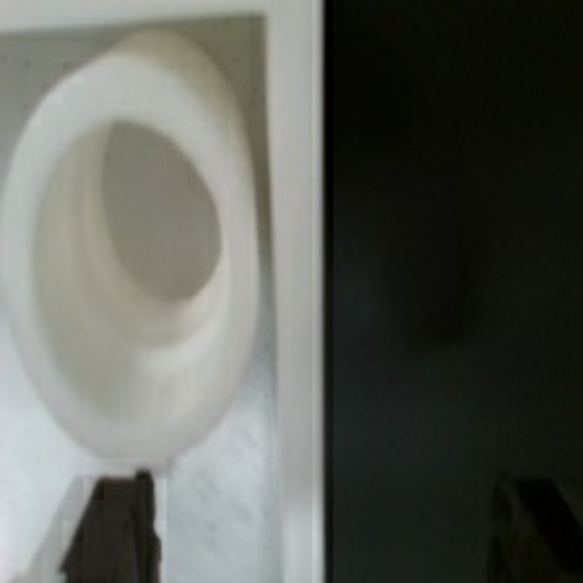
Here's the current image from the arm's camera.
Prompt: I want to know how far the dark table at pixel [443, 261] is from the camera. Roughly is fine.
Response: Maybe 9 cm.

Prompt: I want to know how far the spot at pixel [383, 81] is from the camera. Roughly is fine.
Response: Maybe 8 cm.

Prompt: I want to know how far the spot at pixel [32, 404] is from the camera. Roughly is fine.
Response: Maybe 9 cm.

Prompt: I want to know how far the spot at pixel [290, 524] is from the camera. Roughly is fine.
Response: Maybe 7 cm.

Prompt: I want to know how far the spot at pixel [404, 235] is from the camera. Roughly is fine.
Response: Maybe 9 cm.

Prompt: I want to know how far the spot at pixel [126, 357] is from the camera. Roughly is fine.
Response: Maybe 7 cm.

